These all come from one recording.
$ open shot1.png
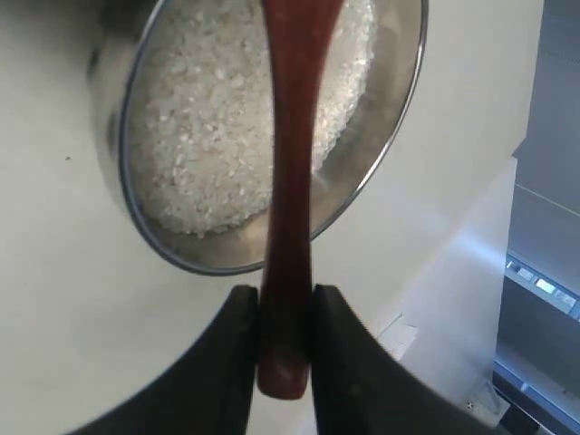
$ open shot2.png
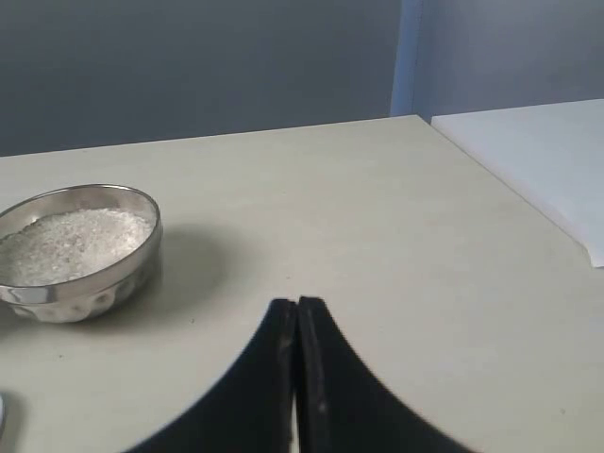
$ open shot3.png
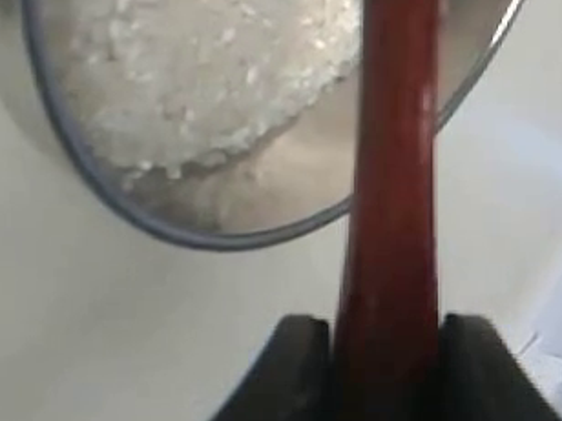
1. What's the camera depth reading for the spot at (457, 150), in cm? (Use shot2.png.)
Roughly 62.8 centimeters.
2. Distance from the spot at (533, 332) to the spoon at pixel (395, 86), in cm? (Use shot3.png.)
Straight line: 53.1 centimeters.
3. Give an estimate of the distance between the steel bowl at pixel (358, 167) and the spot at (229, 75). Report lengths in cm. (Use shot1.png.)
I get 7.9 centimeters.
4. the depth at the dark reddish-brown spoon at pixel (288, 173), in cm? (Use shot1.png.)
That's 9.7 centimeters.
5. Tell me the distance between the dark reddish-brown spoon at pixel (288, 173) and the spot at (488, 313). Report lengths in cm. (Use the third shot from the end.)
Close to 116.0 centimeters.
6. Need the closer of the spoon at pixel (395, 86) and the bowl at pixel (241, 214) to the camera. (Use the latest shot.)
The spoon, by the look of it.
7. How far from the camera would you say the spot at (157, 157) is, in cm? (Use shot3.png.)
Depth: 16.6 centimeters.
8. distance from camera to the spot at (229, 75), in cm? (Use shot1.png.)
Approximately 16.6 centimeters.
